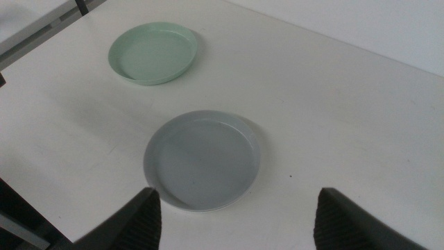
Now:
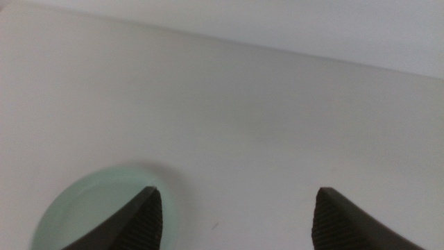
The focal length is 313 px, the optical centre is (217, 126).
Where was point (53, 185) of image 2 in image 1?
[164, 110]
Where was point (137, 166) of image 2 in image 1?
[233, 113]
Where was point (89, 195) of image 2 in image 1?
[191, 125]
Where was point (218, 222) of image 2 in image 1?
[295, 173]
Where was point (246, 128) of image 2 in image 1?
[337, 106]
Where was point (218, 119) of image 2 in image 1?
[312, 92]
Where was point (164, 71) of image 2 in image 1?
[271, 44]
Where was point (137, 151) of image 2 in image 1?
[236, 101]
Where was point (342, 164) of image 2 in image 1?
[425, 157]
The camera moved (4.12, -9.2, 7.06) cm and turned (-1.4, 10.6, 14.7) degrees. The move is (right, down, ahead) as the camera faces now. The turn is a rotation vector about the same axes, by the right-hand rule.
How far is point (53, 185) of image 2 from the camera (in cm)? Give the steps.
Same point in image 1: (164, 110)
Lens distortion: small
Corrected for the turn = (164, 110) rotated by (1.4, -10.6, -14.7) degrees = (99, 124)
Parallax in y = 124 - 185 = -61 px
Pixels from centre = 124 - 126 = -2 px
Depth = (focal length × move down - pixels from centre × move ahead) / parallax = (313 × (-9.2) - (-2) × 7.06) / (-61) = (-2879.6 - (-14.12)) / (-61) = -2865.48 / (-61) = 47.0 cm
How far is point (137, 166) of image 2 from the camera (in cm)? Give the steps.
Same point in image 1: (233, 113)
Lens distortion: small
Corrected for the turn = (233, 113) rotated by (1.4, -10.6, -14.7) degrees = (171, 109)
Parallax in y = 109 - 166 = -57 px
Pixels from centre = 109 - 126 = -17 px
Depth = (focal length × move down - pixels from centre × move ahead) / parallax = (313 × (-9.2) - (-17) × 7.06) / (-57) = (-2879.6 - (-120.02)) / (-57) = -2759.58 / (-57) = 48.4 cm
